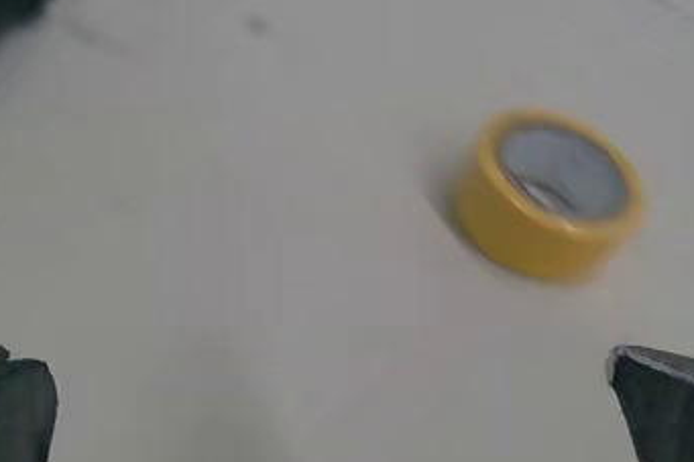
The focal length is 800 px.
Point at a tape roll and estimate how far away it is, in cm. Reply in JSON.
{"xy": [548, 192], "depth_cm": 20.3}
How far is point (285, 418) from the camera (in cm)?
15.2
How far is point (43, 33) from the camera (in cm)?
21.0
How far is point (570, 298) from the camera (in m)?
0.195
